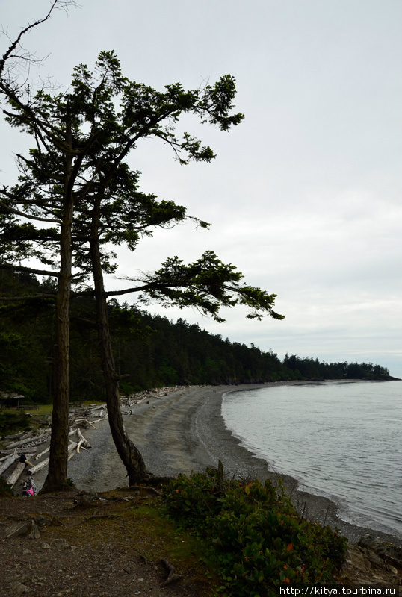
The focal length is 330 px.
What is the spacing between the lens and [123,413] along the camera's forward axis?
33.2 metres

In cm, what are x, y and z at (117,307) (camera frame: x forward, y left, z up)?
(1148, 286, -32)

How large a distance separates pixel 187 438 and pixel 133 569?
2156 centimetres

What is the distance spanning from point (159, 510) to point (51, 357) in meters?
5.38

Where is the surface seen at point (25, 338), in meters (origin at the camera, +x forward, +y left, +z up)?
(18.53, 9.74, -2.21)

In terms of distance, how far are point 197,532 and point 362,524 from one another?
8895 mm

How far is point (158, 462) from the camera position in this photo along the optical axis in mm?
17578

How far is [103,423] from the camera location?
26438 mm

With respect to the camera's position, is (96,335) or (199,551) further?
(96,335)

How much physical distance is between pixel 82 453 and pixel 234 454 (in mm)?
9093

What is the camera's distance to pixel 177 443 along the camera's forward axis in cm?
2288

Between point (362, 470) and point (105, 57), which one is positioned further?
point (362, 470)

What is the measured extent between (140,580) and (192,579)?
696mm

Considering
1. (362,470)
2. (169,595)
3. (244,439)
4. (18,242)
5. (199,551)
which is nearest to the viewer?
(169,595)

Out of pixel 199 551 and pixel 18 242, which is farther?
pixel 18 242

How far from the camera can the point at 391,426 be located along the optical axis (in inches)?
1409

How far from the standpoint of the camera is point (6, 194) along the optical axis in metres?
8.22

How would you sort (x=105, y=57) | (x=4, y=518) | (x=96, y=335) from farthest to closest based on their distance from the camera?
(x=96, y=335) > (x=105, y=57) > (x=4, y=518)

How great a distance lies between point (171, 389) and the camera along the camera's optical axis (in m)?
74.9

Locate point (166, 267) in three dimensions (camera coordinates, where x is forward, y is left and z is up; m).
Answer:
(9.60, 1.00, 0.89)

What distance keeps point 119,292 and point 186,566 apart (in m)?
7.45

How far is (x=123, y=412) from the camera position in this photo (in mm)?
34062

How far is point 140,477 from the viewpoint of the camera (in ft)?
31.6
